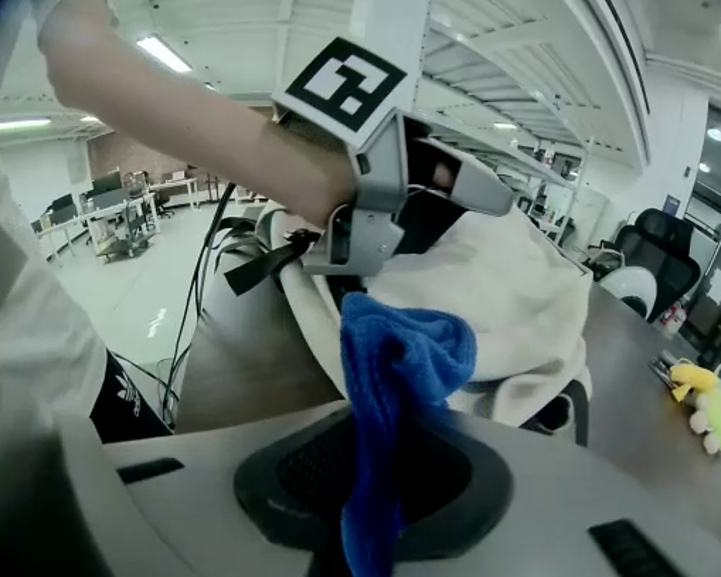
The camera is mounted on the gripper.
what depth is the backpack at 517,301 at The distance from the camera to the backpack at 517,301 is 6.3 inches.
what depth is the cloth at 395,370 at The distance from the camera to the cloth at 395,370 is 3.5 inches.
what depth is the point at 475,261 at The distance from the camera to the point at 475,261 is 7.4 inches.
